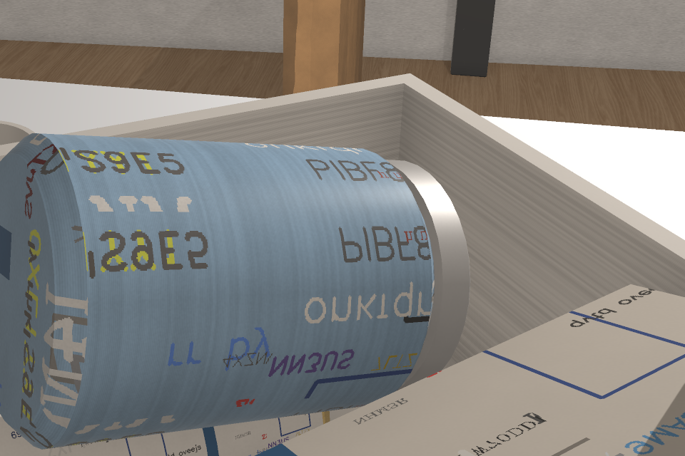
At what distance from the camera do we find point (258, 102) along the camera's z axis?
415mm

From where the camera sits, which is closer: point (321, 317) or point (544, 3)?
point (321, 317)

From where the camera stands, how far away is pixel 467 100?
8.622ft

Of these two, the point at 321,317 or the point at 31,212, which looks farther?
the point at 321,317

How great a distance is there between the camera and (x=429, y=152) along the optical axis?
43.4cm

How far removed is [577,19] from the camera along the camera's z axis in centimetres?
281.8

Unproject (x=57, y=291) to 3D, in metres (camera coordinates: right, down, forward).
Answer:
(-0.069, 0.015, 0.237)

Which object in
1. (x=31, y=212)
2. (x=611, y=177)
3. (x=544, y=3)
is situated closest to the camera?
(x=31, y=212)

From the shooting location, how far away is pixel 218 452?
0.339m

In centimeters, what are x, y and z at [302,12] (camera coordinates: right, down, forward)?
(-7.1, -38.7, 176.5)

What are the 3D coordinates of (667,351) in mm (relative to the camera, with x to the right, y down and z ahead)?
(85, 32, 258)

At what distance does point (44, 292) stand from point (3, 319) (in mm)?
37

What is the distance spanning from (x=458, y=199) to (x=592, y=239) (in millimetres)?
82

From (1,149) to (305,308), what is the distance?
0.526ft

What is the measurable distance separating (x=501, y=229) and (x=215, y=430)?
0.142 m

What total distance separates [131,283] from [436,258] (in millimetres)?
101

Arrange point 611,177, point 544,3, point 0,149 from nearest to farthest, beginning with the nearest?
point 0,149 → point 611,177 → point 544,3

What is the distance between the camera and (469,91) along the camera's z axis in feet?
8.813

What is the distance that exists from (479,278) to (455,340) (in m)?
0.114

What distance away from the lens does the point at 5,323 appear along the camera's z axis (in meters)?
0.272

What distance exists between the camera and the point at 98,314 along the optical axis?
23.7 centimetres

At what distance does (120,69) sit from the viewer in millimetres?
2735

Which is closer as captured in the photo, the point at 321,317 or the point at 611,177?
the point at 321,317
